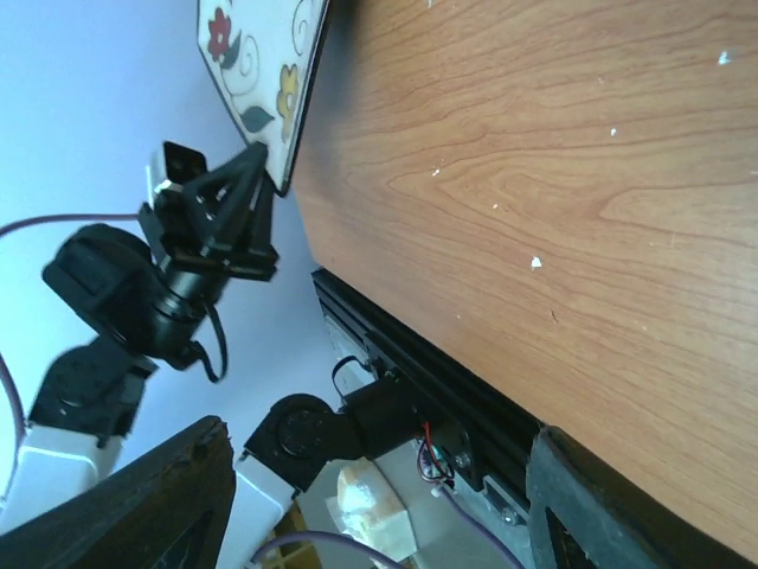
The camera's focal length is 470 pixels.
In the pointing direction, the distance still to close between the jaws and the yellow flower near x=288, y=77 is 260 millimetres.
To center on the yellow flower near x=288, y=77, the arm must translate left.
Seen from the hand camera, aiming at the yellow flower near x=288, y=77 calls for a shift up.
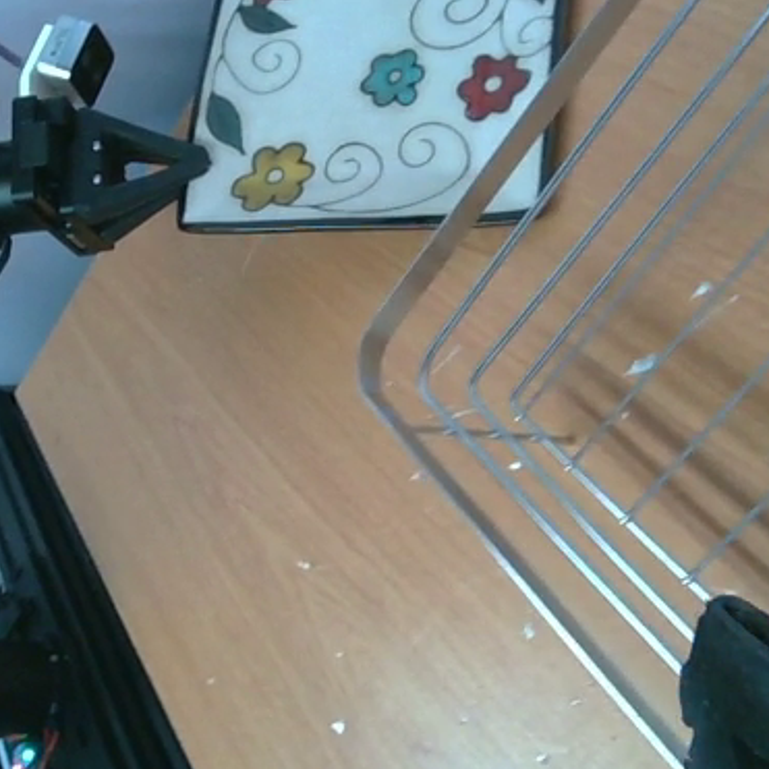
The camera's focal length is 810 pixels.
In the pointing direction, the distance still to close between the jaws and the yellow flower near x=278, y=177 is 400 millimetres.
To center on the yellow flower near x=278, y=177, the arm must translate left.
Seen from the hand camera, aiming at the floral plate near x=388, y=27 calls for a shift up.
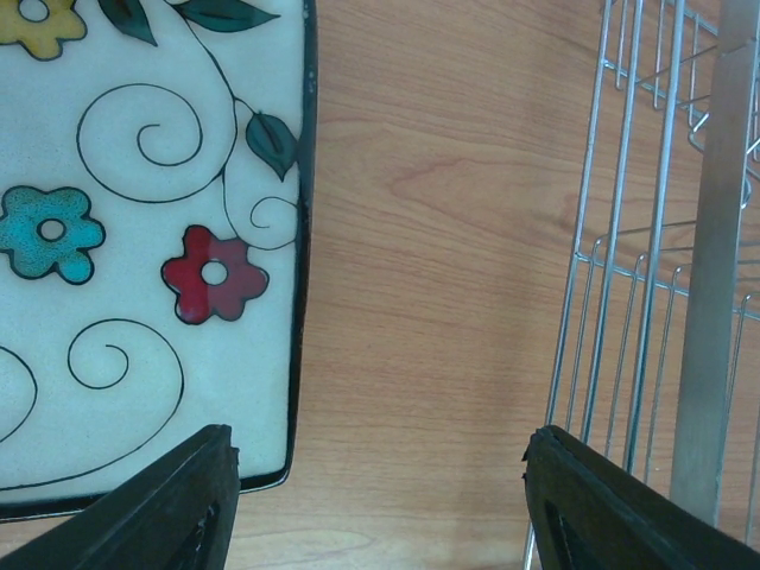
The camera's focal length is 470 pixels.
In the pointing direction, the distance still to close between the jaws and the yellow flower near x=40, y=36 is 115 millimetres.
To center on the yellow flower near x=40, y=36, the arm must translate left.
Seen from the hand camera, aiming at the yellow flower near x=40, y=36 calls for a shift up.
